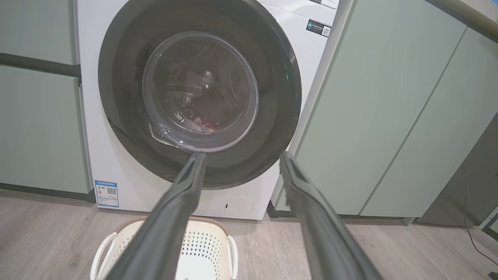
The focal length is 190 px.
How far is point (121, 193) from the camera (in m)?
0.625
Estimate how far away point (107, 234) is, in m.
0.599
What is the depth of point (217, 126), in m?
0.592
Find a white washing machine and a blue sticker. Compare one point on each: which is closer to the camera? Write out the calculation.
White washing machine: pixel (196, 84), depth ~ 53.7 cm
Blue sticker: pixel (106, 188), depth ~ 61.0 cm
Comparison: 53.7 < 61.0
Answer: white washing machine
